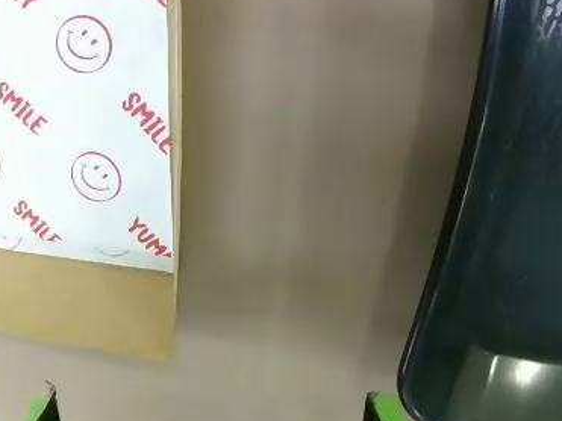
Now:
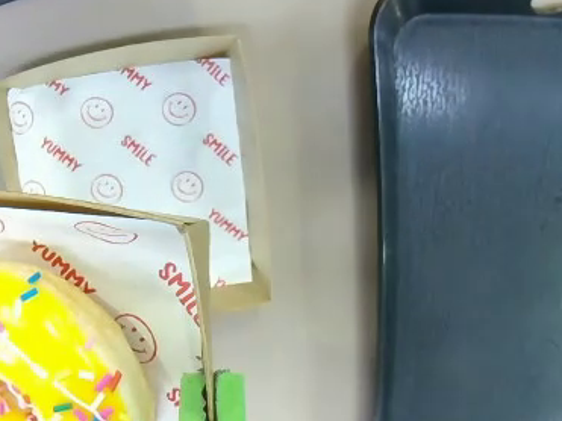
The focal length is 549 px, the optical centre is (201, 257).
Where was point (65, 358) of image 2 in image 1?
out of view
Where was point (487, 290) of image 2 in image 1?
out of view
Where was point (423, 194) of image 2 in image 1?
out of view
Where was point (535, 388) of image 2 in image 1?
out of view
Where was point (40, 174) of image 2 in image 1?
out of view
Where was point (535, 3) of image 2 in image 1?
out of view
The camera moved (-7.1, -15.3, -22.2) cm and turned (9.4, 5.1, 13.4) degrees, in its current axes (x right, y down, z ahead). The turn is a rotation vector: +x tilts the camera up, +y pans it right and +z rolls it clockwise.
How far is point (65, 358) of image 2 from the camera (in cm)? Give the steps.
Match in image 1: out of view, so can't triangulate
Depth by eye ≈ 14.9 cm
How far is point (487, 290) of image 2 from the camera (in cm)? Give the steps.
Match in image 1: out of view, so can't triangulate
Depth by eye ≈ 31.5 cm
